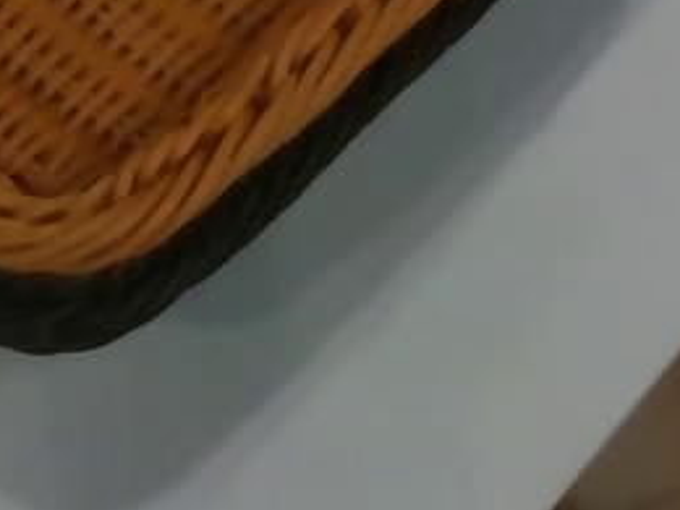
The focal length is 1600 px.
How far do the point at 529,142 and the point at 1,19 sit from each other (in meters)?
0.169

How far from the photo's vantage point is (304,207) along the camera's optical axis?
18.77 inches

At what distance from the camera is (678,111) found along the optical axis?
504 millimetres

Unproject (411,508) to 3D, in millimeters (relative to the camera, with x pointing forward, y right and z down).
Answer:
(442, 20, 70)

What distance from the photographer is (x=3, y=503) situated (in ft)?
1.406

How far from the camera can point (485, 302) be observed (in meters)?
0.470

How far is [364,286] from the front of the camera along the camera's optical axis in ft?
1.536

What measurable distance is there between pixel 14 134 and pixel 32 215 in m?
0.109

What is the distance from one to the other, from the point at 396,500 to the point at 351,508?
0.49 inches

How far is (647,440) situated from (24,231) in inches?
42.94

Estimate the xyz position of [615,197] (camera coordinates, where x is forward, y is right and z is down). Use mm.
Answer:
(489, 82, -17)

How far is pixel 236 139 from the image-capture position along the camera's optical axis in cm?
31.7

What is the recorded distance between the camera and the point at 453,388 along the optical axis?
1.503ft

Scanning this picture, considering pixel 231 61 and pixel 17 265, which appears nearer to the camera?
pixel 17 265

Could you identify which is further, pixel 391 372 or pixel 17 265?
pixel 391 372

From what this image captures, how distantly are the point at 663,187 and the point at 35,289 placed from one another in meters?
0.225

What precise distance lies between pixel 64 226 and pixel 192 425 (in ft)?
0.519

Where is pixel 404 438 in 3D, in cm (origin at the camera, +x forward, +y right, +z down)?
(45.0, 1.8, 5.1)

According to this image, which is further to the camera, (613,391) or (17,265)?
(613,391)

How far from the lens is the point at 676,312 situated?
0.476m

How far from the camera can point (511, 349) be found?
465mm
